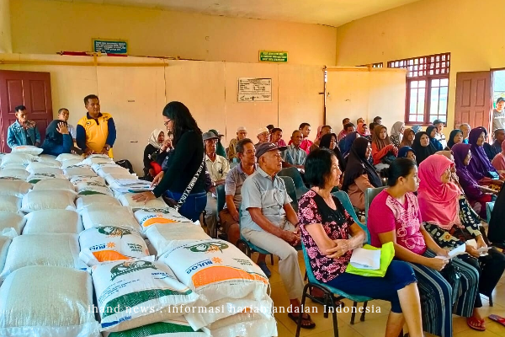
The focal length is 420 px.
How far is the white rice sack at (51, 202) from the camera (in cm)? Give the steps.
Endpoints: (21, 202), (75, 198)
Actual size ≈ 31.7 cm
Size in pixels = √((75 − 21)² + (202 − 198)²) = 54 px
Depth = focal length × actual size / size in pixels = 420 × 31.7 / 54 = 246.6 cm
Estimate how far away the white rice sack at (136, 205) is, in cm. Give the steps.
Endpoints: (118, 199), (167, 206)
Actual size ≈ 31.4 cm
Size in pixels = √((167 − 118)² + (206 − 199)²) = 49 px
Depth = focal length × actual size / size in pixels = 420 × 31.4 / 49 = 269.1 cm
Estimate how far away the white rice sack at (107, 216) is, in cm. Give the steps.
Endpoints: (81, 217), (136, 220)
Actual size ≈ 29.0 cm
Size in pixels = √((136 − 81)² + (220 − 217)²) = 55 px
Depth = focal length × actual size / size in pixels = 420 × 29.0 / 55 = 221.5 cm
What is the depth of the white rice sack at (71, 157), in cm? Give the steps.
Endpoints: (55, 158), (82, 155)
Actual size ≈ 28.3 cm
Size in pixels = √((82 − 55)² + (158 − 155)²) = 27 px
Depth = focal length × actual size / size in pixels = 420 × 28.3 / 27 = 440.2 cm
